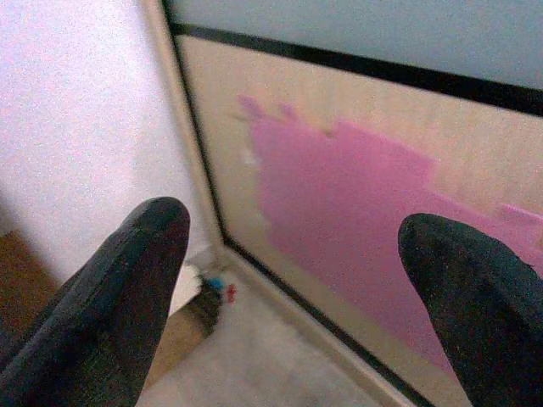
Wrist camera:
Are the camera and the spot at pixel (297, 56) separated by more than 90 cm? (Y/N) N
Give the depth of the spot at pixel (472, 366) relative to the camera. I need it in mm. approximately 73 mm
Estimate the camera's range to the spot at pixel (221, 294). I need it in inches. approximately 39.1 in
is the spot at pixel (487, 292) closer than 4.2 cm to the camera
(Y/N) N
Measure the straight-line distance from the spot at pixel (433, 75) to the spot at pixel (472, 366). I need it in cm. approximately 33.1 cm
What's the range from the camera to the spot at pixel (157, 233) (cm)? approximately 7.6 cm
